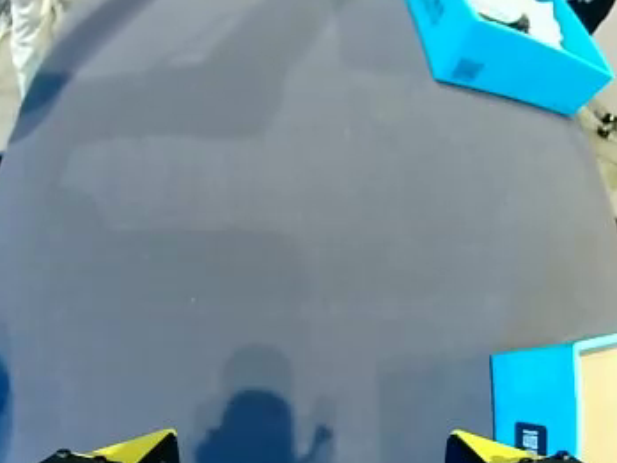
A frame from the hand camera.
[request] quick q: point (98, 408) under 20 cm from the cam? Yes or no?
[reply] No
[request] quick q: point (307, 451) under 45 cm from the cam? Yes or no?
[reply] Yes
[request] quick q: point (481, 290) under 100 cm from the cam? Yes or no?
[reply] Yes
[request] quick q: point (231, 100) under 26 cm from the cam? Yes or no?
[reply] No
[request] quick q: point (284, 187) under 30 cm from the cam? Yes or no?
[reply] No
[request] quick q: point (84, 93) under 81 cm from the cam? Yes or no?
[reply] Yes
